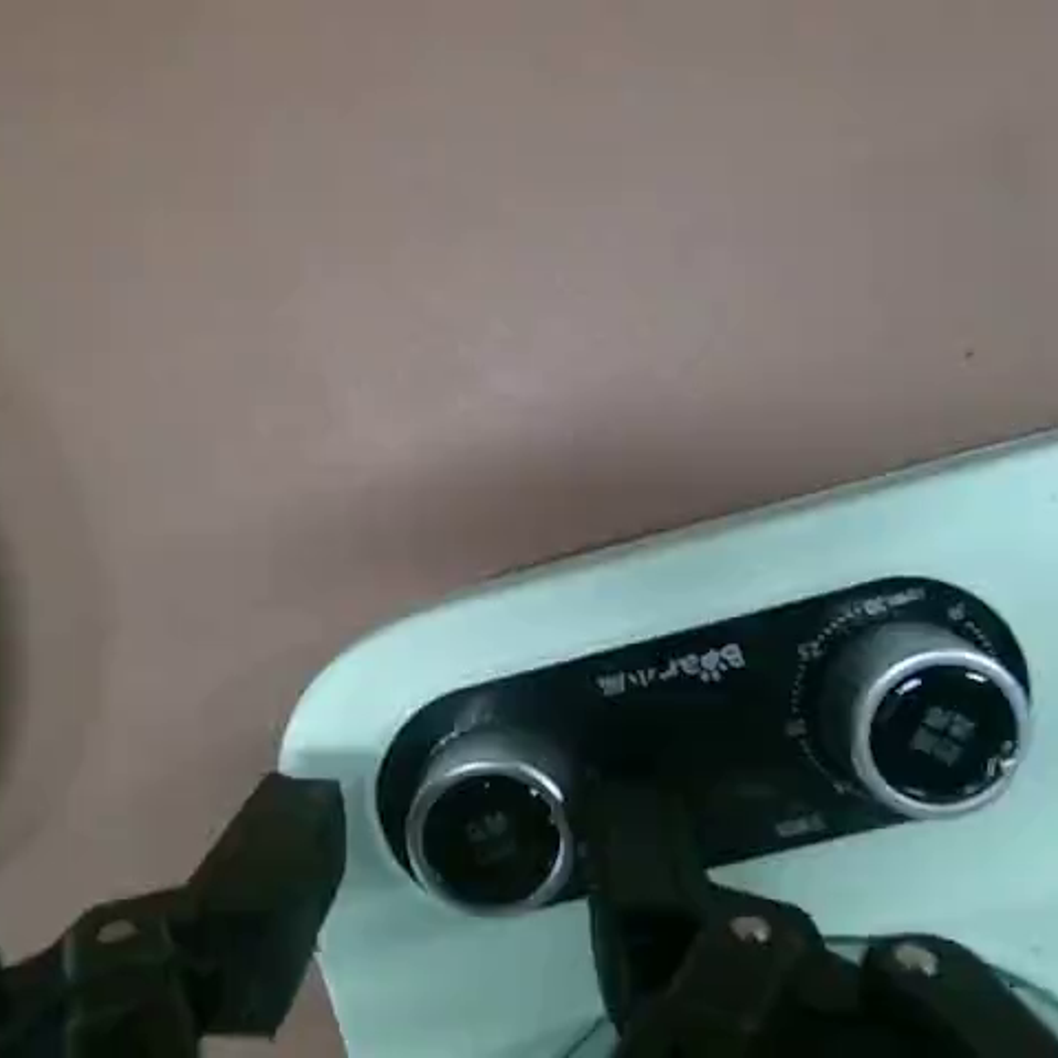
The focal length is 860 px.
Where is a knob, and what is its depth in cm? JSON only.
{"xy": [924, 715], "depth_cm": 15.5}
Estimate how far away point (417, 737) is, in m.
0.18
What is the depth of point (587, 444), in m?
0.23
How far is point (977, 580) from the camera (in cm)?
17.1
